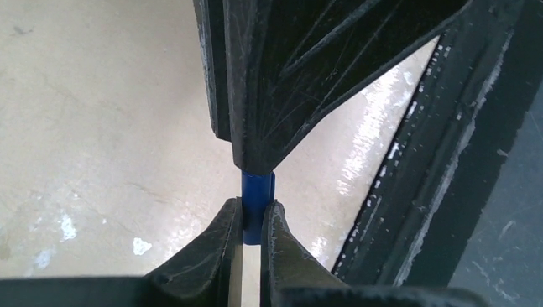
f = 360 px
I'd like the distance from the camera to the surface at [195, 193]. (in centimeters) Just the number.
35.0

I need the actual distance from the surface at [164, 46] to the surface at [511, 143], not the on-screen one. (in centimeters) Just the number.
36.0

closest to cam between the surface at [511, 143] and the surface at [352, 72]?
surface at [352, 72]

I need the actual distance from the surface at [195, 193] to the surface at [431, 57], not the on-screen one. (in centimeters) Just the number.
27.3

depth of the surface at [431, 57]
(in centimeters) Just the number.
36.3

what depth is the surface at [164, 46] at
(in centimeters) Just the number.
34.5

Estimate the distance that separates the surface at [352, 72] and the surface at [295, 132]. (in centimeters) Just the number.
2.4

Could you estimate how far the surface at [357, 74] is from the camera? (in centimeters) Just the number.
10.1

